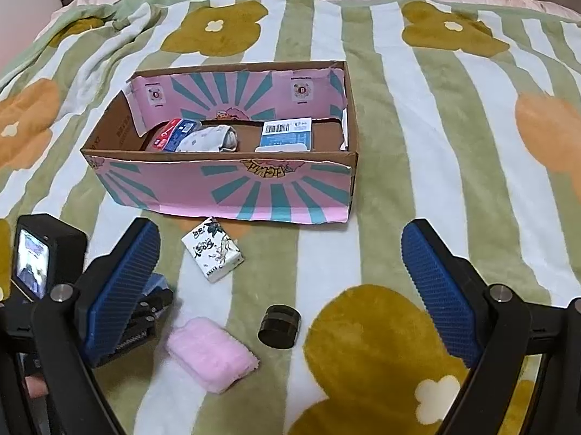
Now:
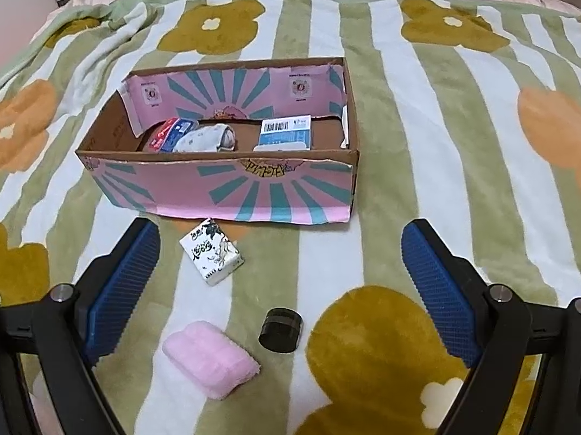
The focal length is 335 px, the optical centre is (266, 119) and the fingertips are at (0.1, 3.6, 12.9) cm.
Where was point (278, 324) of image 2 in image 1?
[277, 321]
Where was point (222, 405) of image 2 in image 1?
[221, 399]
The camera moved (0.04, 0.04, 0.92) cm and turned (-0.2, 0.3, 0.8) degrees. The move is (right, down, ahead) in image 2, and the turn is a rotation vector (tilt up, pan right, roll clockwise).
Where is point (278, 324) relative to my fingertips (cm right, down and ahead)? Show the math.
Match in image 1: (277, 321)
Lens distortion: too large to triangulate
Estimated depth ≈ 23.7 cm
Right of the camera ≈ 0.9 cm
Down from the camera ≈ 16.8 cm
Offset = (right, down, depth) - fingertips = (0.9, 16.8, 23.7) - (0.1, 3.6, 12.9) = (0.8, 13.2, 10.8) cm
Would closing now pinch that exact spot? no
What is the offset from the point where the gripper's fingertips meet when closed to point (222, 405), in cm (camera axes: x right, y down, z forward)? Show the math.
Match in image 1: (221, 399)
Lens distortion: too large to triangulate
Estimated depth ≈ 20.7 cm
Right of the camera ≈ -3.8 cm
Down from the camera ≈ 24.6 cm
Offset = (right, down, depth) - fingertips = (-3.8, 24.6, 20.7) - (0.1, 3.6, 12.9) = (-3.9, 21.0, 7.8) cm
Would closing now pinch that exact spot? no
